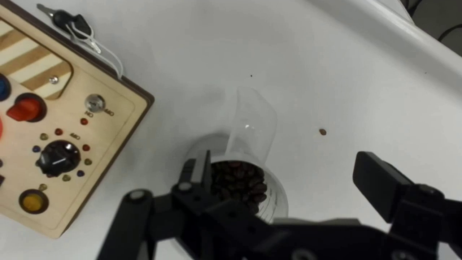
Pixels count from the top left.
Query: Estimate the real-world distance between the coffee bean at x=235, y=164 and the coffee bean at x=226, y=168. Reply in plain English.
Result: 8 millimetres
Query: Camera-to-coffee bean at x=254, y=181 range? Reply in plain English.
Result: 212 millimetres.
